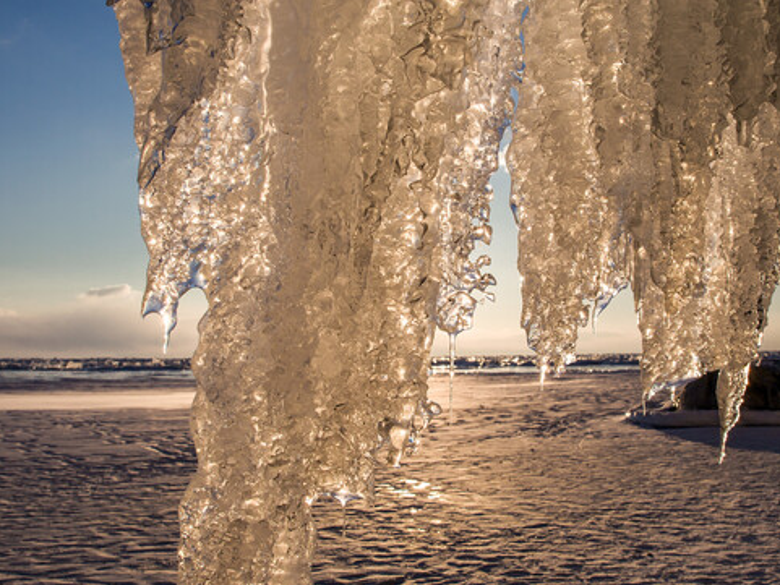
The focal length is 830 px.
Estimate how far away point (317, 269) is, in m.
1.018
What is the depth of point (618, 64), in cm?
115.1
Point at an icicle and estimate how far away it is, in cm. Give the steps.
Location: (730, 402)
Endpoints: (720, 462), (737, 368)
Size in the image = √((737 − 720)² + (462 − 368)²) = 96 px
Real size ≈ 17.9 cm
Depth = focal length × real size / size in the image = 830 × 17.9 / 96 = 154.8 cm
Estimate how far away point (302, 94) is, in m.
1.022
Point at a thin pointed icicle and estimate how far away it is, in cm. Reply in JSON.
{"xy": [557, 151], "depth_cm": 124.1}
